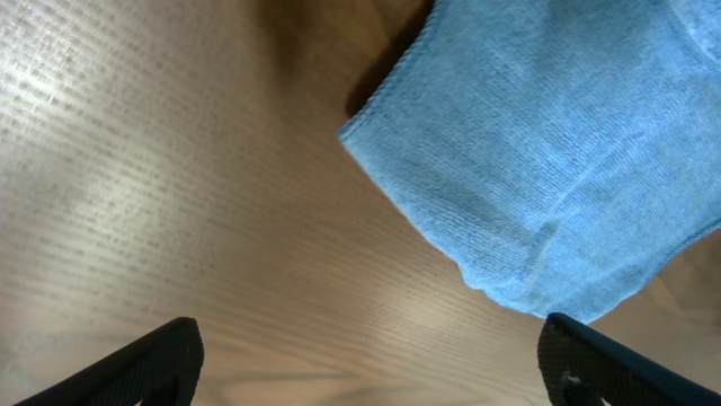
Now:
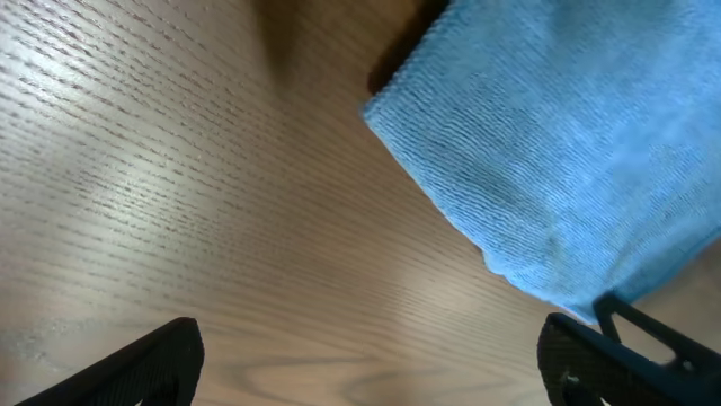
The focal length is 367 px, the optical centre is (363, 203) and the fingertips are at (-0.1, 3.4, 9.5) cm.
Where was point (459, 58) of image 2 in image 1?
[429, 84]
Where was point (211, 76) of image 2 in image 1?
[199, 101]
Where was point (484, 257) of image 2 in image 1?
[460, 271]
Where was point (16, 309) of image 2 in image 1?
out of view
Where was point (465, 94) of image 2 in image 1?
[437, 117]
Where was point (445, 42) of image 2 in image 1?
[416, 70]
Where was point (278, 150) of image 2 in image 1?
[261, 171]
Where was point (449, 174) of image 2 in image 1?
[423, 191]
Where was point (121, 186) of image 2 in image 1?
[105, 202]
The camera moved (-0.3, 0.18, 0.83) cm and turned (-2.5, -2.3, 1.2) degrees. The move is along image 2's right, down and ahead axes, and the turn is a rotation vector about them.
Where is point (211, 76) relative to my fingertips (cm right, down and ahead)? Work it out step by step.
In image 1: (199, 101)
Lens distortion: small, but the shift is too small to rely on once the turn is undone
Depth by eye ≈ 12.4 cm
Right of the camera = (x − centre x) × depth / focal length = (211 − 363) × 12.4 / 367 = -5.1 cm
Down from the camera = (y − centre y) × depth / focal length = (76 − 203) × 12.4 / 367 = -4.3 cm
Offset = (right, down, depth) − fingertips = (-5.1, -4.3, 12.4) − (-0.1, 3.4, 9.5) = (-5.0, -7.7, 2.9) cm
Between the fingers? no
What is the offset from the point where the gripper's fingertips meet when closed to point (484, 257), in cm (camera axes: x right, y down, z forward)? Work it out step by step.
In image 1: (460, 271)
Lens distortion: small
Without the rotation = (460, 271) rotated by (2.5, 2.3, -1.2) degrees = (476, 253)
Parallax in x = 476 − 484 = -8 px, too small to triangulate
Depth by eye ≈ 22.2 cm
Right of the camera = (x − centre x) × depth / focal length = (484 − 363) × 22.2 / 367 = 7.3 cm
Down from the camera = (y − centre y) × depth / focal length = (257 − 203) × 22.2 / 367 = 3.3 cm
Offset = (right, down, depth) − fingertips = (7.3, 3.3, 22.2) − (-0.1, 3.4, 9.5) = (7.4, -0.1, 12.7) cm
Between the fingers? no
